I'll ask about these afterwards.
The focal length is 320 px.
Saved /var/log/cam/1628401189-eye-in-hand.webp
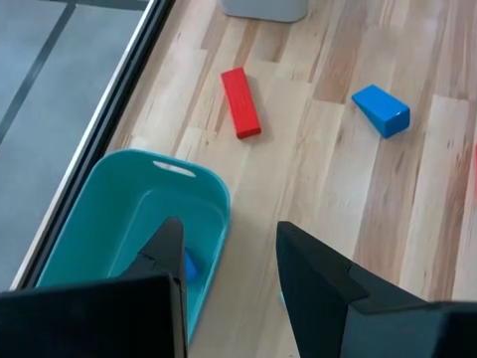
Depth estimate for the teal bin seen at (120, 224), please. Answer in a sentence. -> The camera is 14.3 inches from the teal bin seen at (120, 224).
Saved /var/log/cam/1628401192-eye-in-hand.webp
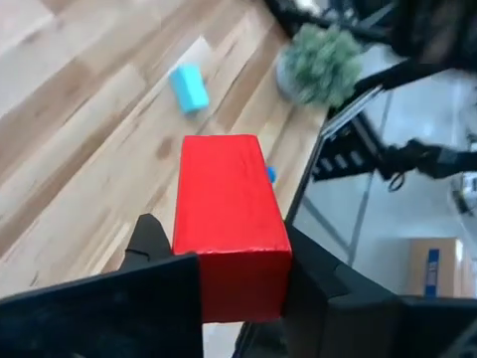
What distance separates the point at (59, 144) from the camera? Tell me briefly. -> Roughly 13.6 inches.
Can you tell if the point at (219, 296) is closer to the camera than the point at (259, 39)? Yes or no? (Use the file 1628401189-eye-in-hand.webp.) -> Yes
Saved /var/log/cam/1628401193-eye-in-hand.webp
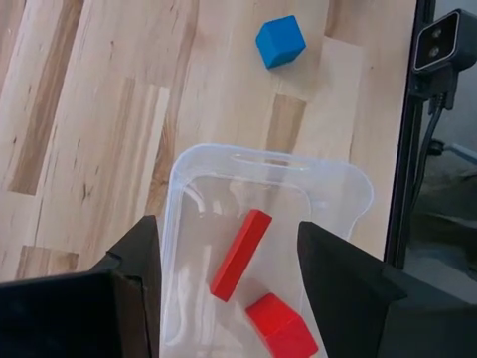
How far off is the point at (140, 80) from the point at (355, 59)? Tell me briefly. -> About 8.3 inches.
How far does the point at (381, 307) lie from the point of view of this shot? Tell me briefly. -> 2.4 inches or so.
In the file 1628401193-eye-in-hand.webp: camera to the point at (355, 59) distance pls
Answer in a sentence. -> Its depth is about 12.8 inches.
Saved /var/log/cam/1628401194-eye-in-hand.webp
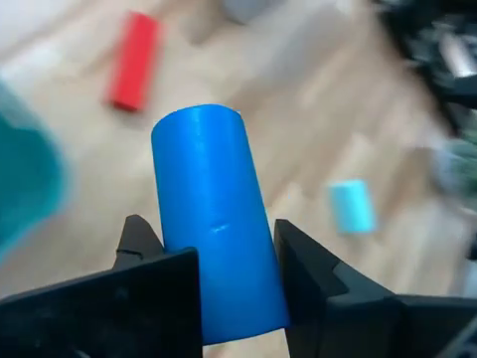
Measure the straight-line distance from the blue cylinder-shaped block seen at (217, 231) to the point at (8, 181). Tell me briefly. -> Approximately 8.9 inches.
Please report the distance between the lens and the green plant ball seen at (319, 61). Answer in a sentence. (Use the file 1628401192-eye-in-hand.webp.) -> The camera is 21.0 inches from the green plant ball seen at (319, 61).
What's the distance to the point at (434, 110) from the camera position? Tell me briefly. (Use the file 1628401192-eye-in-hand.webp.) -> Roughly 153.6 inches from the viewpoint.
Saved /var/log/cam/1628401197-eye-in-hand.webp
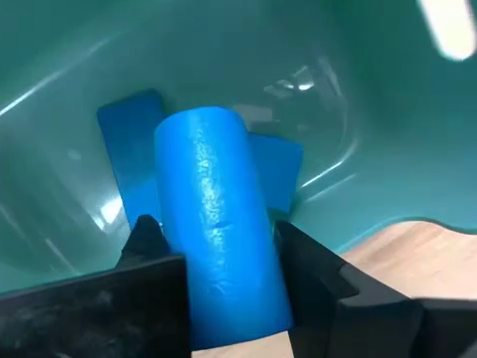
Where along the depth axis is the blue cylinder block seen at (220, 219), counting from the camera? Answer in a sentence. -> It's roughly 3.2 inches from the lens.
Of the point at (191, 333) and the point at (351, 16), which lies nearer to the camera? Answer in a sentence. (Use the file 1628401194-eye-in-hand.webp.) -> The point at (191, 333) is the nearer one.
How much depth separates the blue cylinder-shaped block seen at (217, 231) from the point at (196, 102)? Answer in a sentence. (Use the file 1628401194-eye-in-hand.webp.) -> That's about 9.8 inches.
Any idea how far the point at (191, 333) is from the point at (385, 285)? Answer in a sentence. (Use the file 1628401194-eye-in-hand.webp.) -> I'd say 18.2 inches.
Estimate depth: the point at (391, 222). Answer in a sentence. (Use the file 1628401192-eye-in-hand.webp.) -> It's 116.9 inches away.
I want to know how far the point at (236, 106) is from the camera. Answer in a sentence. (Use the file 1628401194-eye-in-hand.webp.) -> The camera is 14.0 inches from the point at (236, 106).
